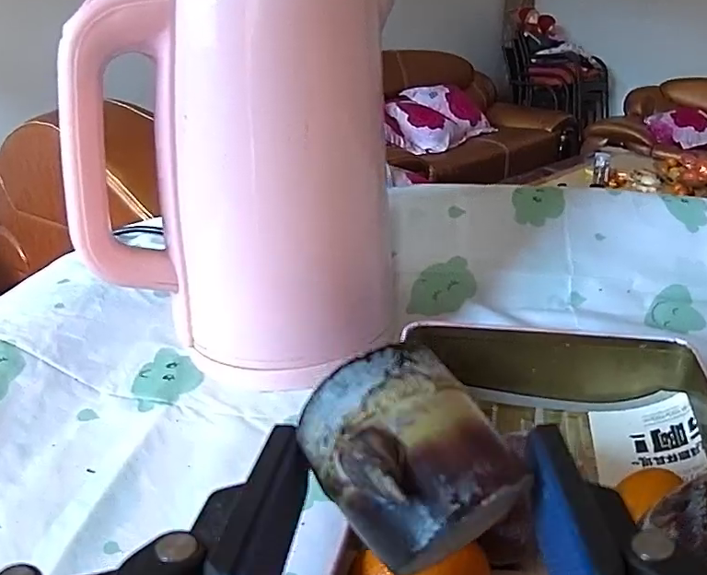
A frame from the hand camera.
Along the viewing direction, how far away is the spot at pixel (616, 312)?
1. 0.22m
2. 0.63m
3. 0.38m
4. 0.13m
3
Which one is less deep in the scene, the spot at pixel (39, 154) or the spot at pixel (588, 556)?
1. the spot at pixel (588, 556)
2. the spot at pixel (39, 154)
1
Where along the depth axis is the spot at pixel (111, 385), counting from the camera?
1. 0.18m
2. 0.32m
2
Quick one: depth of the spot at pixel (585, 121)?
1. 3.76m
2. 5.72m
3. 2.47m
1
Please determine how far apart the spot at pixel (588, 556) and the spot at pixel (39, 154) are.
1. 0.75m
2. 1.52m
2
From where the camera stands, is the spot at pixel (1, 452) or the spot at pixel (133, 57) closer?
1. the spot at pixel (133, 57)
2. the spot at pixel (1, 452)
2
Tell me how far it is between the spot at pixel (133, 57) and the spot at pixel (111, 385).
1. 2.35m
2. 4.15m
1
